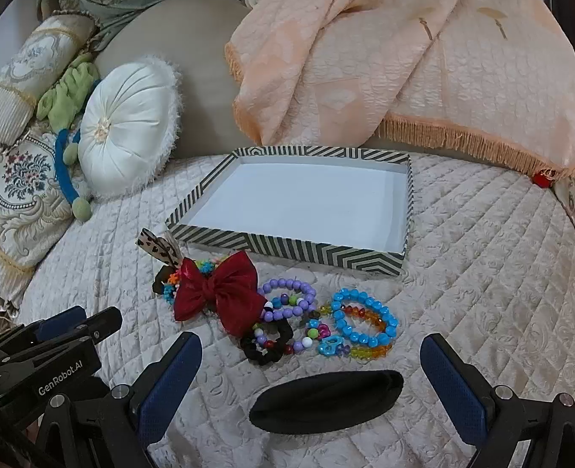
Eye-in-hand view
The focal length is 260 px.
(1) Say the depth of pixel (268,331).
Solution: 9.5 inches
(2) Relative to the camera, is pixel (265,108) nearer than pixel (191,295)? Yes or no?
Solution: No
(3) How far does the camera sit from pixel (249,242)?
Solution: 12.2 inches
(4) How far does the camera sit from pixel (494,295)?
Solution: 8.4 inches
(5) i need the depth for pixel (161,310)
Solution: 11.2 inches
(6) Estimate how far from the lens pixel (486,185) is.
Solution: 14.0 inches
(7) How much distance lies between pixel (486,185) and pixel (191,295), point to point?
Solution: 18.9 inches
